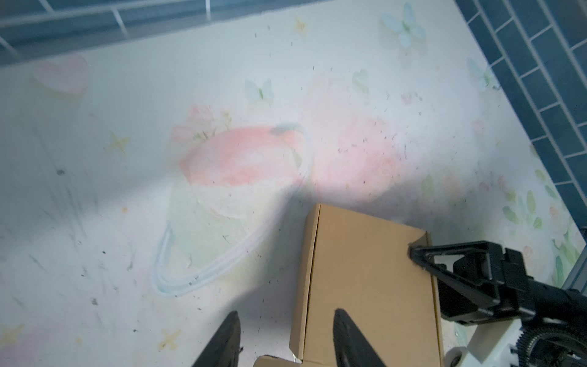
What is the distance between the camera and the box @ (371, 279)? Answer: 23.2 centimetres.
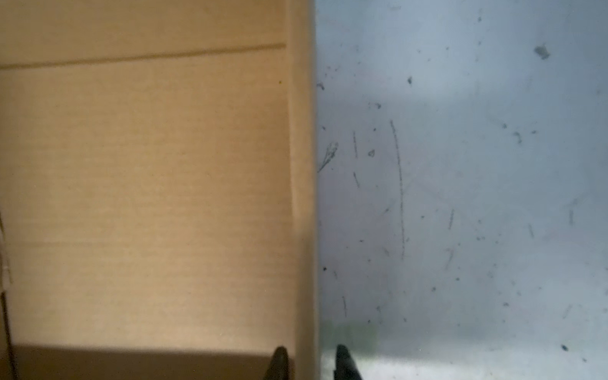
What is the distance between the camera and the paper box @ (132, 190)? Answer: 11.1 centimetres.
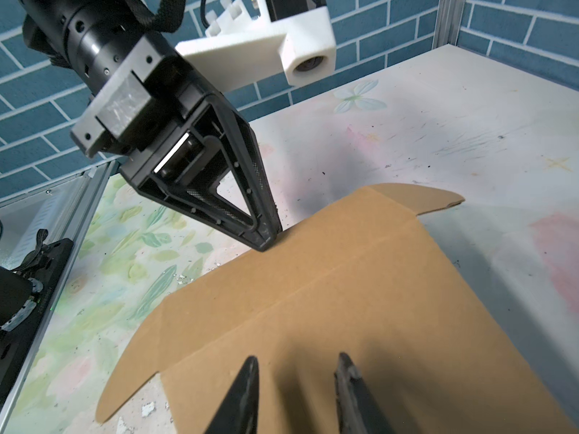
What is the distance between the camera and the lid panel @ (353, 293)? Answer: 11.0 centimetres.
